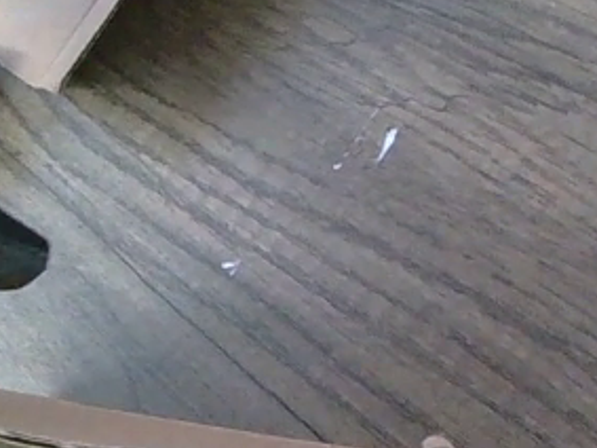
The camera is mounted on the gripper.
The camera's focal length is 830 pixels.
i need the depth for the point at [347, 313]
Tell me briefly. Its depth is about 246 mm.
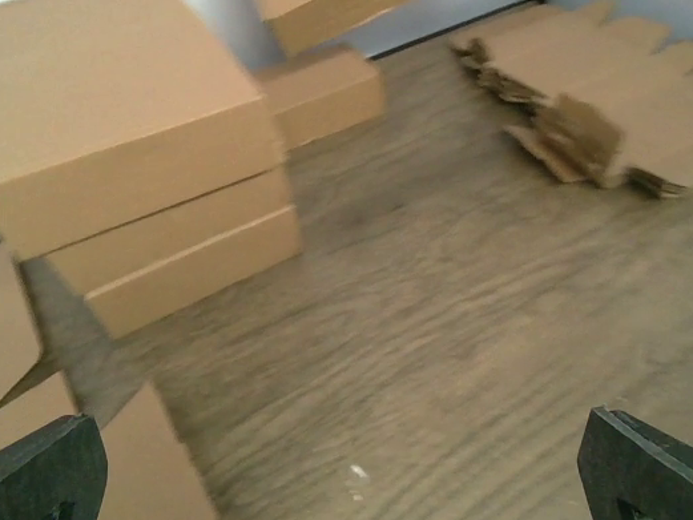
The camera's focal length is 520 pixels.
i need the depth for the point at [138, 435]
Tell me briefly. Its depth is about 366 mm.
